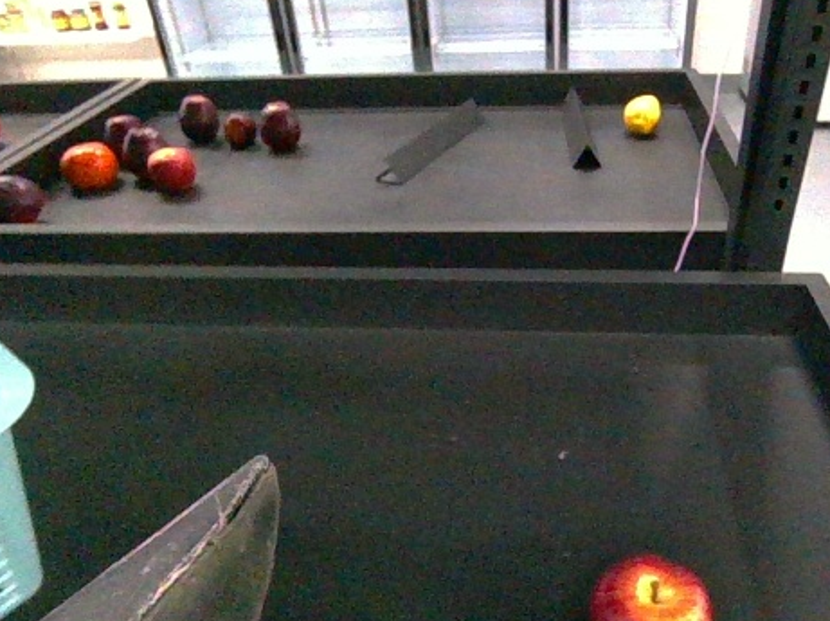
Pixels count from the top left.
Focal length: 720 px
Query: The gripper should point straight at the apple. How far must it move in each in-plane direction?
Result: right by 81 mm; down by 327 mm
Query: Suppose you drive the end effector forward by 170 mm. Would you still come up short of the apple?
Result: yep
